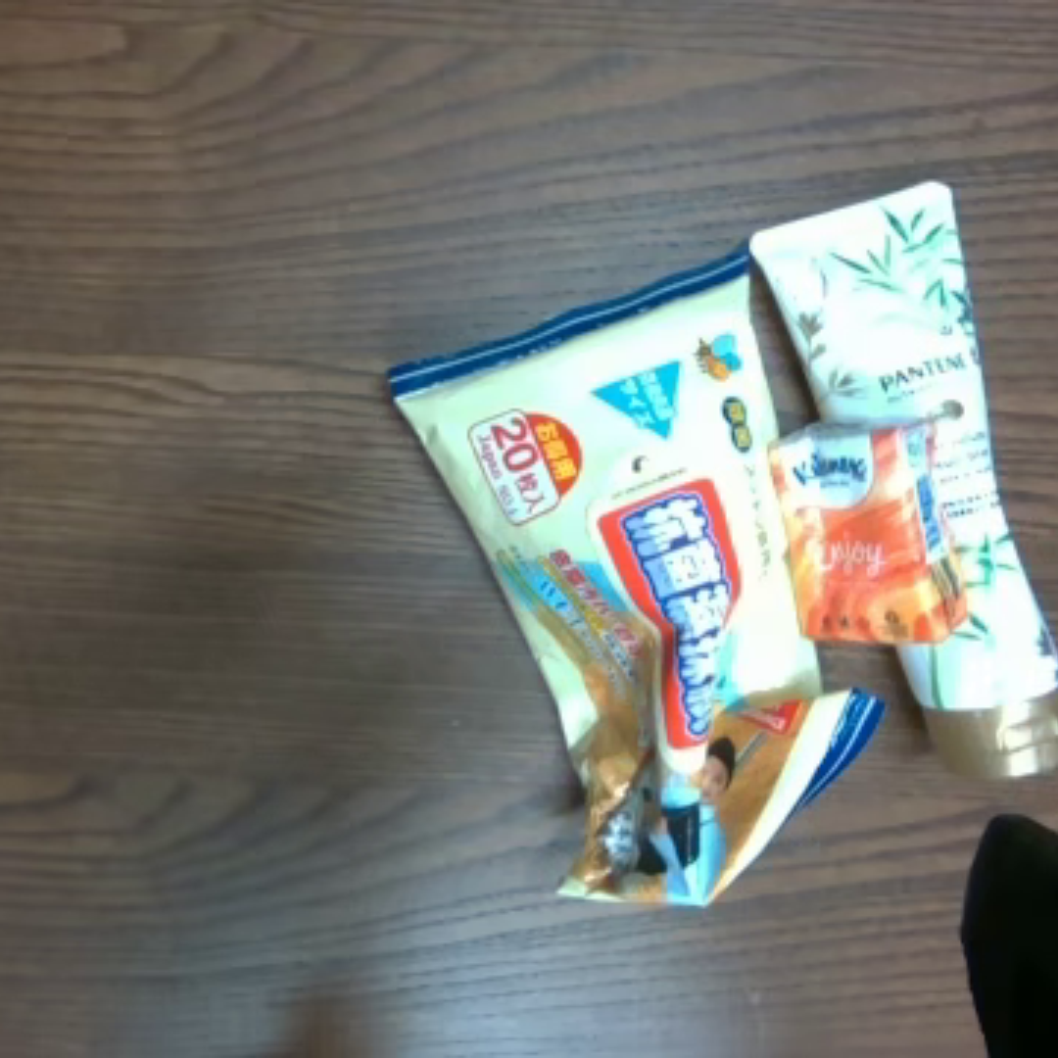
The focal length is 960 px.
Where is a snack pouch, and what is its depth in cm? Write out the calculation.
Location: (598, 421)
Opposite edges: (565, 315), (746, 862)
Apparent size = sqrt((746 - 565)^2 + (862 - 315)^2) = 576 px
Physical size ≈ 19.9 cm
Depth = focal length * physical size / apparent size = 960 * 19.9 / 576 = 33.2 cm
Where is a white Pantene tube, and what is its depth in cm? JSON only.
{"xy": [865, 265], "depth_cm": 34.4}
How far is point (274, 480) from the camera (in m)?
0.362
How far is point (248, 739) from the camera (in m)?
0.367
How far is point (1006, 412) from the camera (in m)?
0.367
